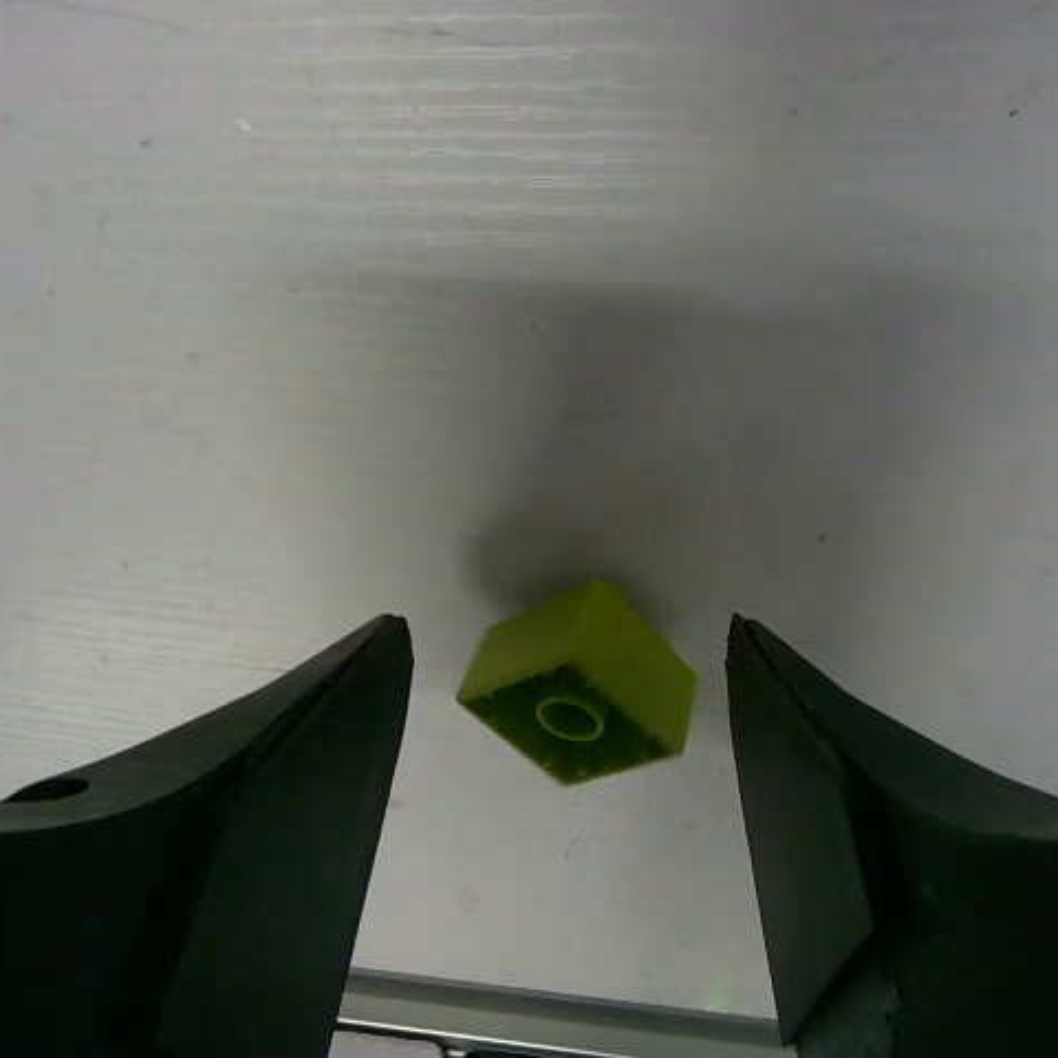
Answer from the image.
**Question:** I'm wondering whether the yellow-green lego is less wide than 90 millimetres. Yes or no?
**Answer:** yes

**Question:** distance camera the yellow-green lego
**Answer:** 148 millimetres

